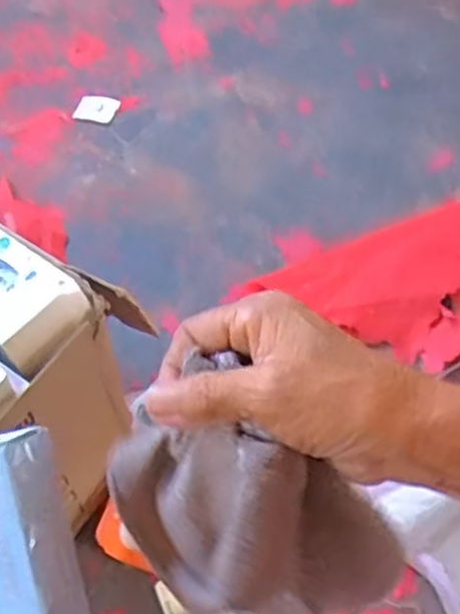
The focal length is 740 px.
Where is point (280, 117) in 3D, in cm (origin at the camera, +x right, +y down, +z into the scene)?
(7.6, -28.4, 109.7)

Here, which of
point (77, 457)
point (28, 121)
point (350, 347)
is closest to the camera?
point (350, 347)

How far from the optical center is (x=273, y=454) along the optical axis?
0.30m

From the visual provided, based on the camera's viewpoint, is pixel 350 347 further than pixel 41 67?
No

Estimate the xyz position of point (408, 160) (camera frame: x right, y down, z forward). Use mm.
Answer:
(257, -213, 1081)

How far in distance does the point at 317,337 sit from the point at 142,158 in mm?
817

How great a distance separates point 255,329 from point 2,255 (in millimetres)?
370

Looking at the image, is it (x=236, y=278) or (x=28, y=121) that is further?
(x=28, y=121)

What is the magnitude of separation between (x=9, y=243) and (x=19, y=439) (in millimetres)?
351

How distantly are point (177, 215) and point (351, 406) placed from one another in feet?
2.48

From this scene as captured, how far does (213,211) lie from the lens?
102.0cm

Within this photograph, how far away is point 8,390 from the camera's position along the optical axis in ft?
1.89

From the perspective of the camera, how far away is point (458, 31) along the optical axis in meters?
1.18

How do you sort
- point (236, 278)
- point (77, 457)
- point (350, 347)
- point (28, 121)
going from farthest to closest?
point (28, 121) > point (236, 278) > point (77, 457) > point (350, 347)

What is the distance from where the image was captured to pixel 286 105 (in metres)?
1.10

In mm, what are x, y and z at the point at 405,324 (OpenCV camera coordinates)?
(207, 19, 904)

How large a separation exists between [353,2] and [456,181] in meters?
0.40

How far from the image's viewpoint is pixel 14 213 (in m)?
1.00

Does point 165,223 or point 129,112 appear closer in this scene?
point 165,223

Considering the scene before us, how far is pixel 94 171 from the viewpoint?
1.05 metres

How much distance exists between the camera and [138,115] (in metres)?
1.11

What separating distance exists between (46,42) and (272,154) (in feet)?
1.46

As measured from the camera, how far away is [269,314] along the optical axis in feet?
1.02
